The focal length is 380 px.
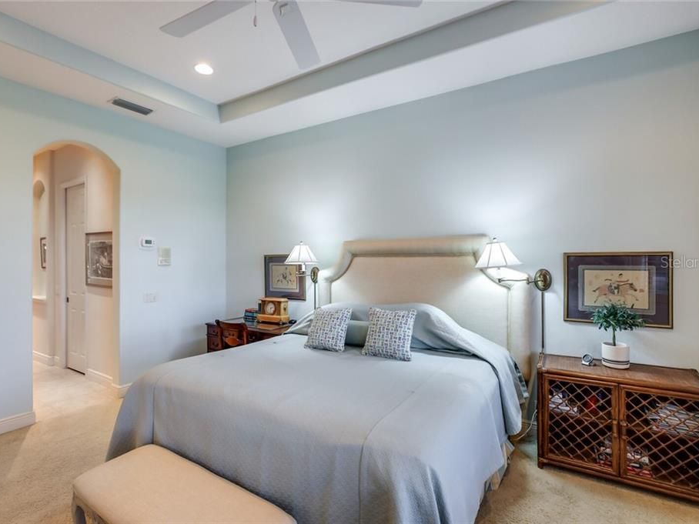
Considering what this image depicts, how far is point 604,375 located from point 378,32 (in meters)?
2.71

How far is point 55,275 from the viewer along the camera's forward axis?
482 centimetres

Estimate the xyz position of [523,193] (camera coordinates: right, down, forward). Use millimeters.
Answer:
(1353, -537, 3000)

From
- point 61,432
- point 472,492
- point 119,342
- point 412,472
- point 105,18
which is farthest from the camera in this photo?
point 119,342

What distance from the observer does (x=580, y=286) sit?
2788mm

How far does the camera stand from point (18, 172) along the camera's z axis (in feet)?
9.80

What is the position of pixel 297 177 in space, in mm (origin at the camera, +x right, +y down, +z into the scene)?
(-585, -944, 4171)

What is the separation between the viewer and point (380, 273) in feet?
11.4

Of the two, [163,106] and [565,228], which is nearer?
[565,228]

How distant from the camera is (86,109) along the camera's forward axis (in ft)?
11.2

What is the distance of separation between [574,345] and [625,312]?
442 mm

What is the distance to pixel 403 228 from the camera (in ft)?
11.5

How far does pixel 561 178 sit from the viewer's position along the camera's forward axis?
286 cm

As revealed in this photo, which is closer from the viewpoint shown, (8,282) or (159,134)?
(8,282)

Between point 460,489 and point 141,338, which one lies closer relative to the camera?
point 460,489

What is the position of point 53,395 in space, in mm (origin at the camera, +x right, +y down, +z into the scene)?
(-3044, 1367, 3744)

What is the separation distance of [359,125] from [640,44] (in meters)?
2.19

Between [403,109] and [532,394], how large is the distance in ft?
8.70

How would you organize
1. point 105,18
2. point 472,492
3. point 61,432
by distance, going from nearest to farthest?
1. point 472,492
2. point 105,18
3. point 61,432

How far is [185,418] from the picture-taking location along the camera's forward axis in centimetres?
191

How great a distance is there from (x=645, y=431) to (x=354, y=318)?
76.7 inches

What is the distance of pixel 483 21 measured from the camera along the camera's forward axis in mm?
2520

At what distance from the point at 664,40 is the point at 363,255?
2.61m
